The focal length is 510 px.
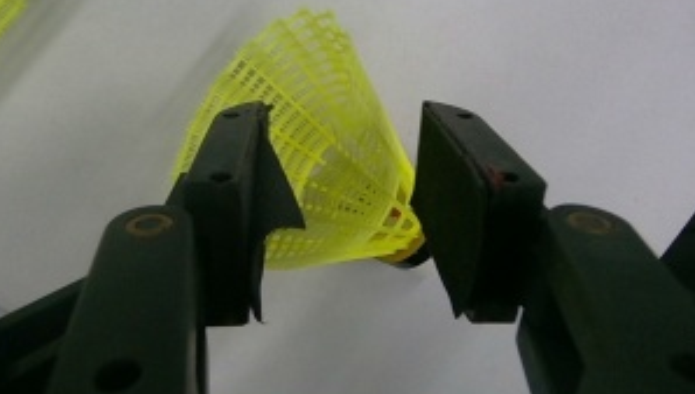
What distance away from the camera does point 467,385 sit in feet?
0.63

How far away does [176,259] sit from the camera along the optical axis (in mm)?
68

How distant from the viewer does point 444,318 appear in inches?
7.13

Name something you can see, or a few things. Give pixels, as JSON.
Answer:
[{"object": "yellow mesh plastic shuttlecock", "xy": [325, 162]}]

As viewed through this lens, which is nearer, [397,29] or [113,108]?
[113,108]

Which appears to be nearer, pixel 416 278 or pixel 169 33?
pixel 169 33

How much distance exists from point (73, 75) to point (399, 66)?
0.298 ft

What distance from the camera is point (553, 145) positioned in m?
0.18

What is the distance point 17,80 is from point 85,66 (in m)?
0.02

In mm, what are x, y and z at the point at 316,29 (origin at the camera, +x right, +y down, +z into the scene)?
(-9, -47, 139)

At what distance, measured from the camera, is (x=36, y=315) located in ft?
0.22

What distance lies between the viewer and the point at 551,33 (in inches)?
6.60

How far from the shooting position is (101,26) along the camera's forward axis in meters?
0.12

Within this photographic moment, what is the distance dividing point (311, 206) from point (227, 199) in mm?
62

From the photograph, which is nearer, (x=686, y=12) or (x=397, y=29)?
(x=397, y=29)

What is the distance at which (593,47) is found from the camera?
0.17 m

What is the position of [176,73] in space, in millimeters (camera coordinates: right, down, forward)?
(-46, -33, 132)

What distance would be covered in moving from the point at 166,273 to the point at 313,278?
97 millimetres
